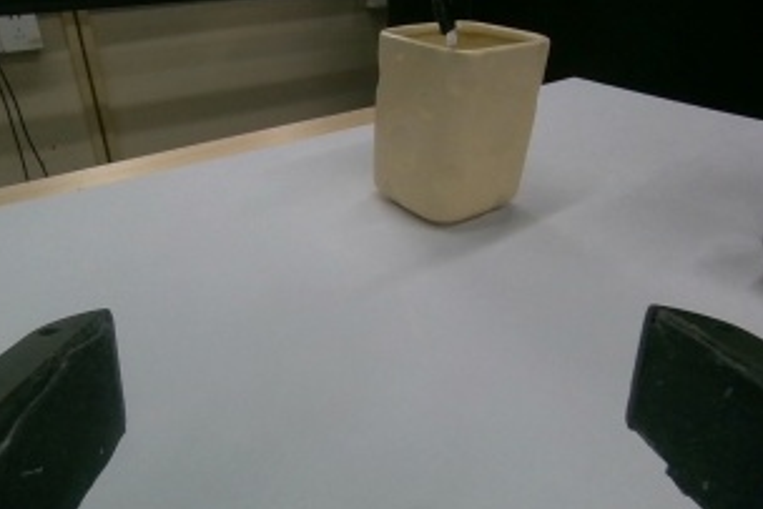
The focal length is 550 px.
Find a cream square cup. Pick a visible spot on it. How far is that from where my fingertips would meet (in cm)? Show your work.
Where the fingertips would meet: at (368, 329), depth ≈ 11.4 cm
Cream square cup: at (455, 94), depth ≈ 30.1 cm
Forward = object depth − fingertip depth = 30.1 − 11.4 = 18.7 cm
Right of the fingertips ≈ 6.4 cm
Down from the fingertips ≈ -11.9 cm
Straight-line distance = √(forward² + right² + down²) = √(18.7² + 6.4² + (-11.9)²) = 23.1 cm
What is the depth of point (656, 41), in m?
1.017
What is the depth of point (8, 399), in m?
0.062
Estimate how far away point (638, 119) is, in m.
0.543
